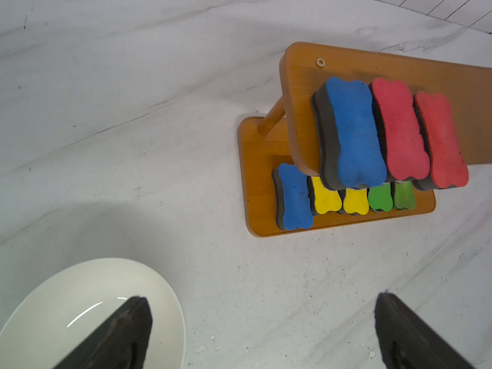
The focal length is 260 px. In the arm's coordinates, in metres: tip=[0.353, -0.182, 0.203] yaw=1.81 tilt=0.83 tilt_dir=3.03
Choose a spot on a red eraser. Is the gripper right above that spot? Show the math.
Red eraser: at (408, 161)
Going straight down, the gripper lands at: (190, 265)
Gap right in the picture ≈ 0.119 m
Gap up in the picture ≈ 0.070 m
Picture right, in the arm's axes = (cos(yaw), sin(yaw)) = (cos(1.81), sin(1.81)) = (-0.237, 0.972)
Picture up, in the arm's axes = (-sin(yaw), cos(yaw)) = (-0.972, -0.237)
Move = gap right × picture right + gap up × picture up = 0.119 × (-0.237, 0.972) + 0.070 × (-0.972, -0.237) = (-0.096, 0.099) m
Goal = tip + move = (0.353, -0.182) + (-0.096, 0.099) = (0.257, -0.083) m
Length of the move = √((-0.096)² + 0.099²) = 0.138 m
Lined up (within 0.02 m)? 0.138 ≥ 0.02, so no
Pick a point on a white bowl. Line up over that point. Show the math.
White bowl: at (35, 326)
Going straight down, the gripper lands at: (190, 265)
Gap right in the picture ≈ -0.114 m
Gap up in the picture ≈ -0.034 m
Picture right, in the arm's axes = (cos(yaw), sin(yaw)) = (cos(1.81), sin(1.81)) = (-0.237, 0.972)
Picture up, in the arm's axes = (-sin(yaw), cos(yaw)) = (-0.972, -0.237)
Move = gap right × picture right + gap up × picture up = -0.114 × (-0.237, 0.972) + (-0.034) × (-0.972, -0.237) = (0.060, -0.103) m
Goal = tip + move = (0.353, -0.182) + (0.060, -0.103) = (0.413, -0.285) m
Length of the move = √(0.060² + (-0.103)²) = 0.119 m
Lined up to begin with (within 0.02 m)? 0.119 ≥ 0.02, so no
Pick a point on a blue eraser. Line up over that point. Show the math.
Blue eraser: at (294, 216)
Going straight down, the gripper lands at: (190, 265)
Gap right in the picture ≈ 0.104 m
Gap up in the picture ≈ 0.046 m
Picture right, in the arm's axes = (cos(yaw), sin(yaw)) = (cos(1.81), sin(1.81)) = (-0.237, 0.972)
Picture up, in the arm's axes = (-sin(yaw), cos(yaw)) = (-0.972, -0.237)
Move = gap right × picture right + gap up × picture up = 0.104 × (-0.237, 0.972) + 0.046 × (-0.972, -0.237) = (-0.069, 0.090) m
Goal = tip + move = (0.353, -0.182) + (-0.069, 0.090) = (0.284, -0.092) m
Length of the move = √((-0.069)² + 0.090²) = 0.113 m
Lined up to begin with (within 0.02 m)? 0.113 ≥ 0.02, so no
